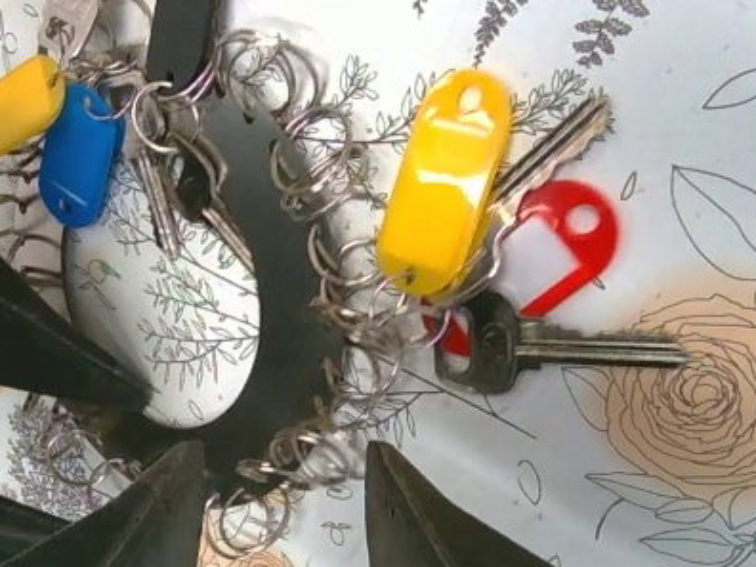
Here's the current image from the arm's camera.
**Question:** With 12 o'clock as straight ahead, which is closer to the direction of the blue plastic tag at pixel x=83, y=144 for a viewer at the camera looking where it looks: 9 o'clock or 3 o'clock?
1) 9 o'clock
2) 3 o'clock
**Answer:** 1

**Question:** Sweeping your gaze from the left side of the picture, which of the blue plastic tag at pixel x=83, y=144 or the bare silver key at pixel x=510, y=344 would you notice earlier?
1) the blue plastic tag
2) the bare silver key
**Answer:** 1

**Question:** Which has less clearance from the photo's top edge, the blue plastic tag at pixel x=83, y=144 or the bare silver key at pixel x=510, y=344?
1) the bare silver key
2) the blue plastic tag
**Answer:** 2

**Question:** Which half, bottom or top, does the bare silver key at pixel x=510, y=344 occupy after the frame is given a three-quarter turn clockwise?
1) top
2) bottom
**Answer:** 1

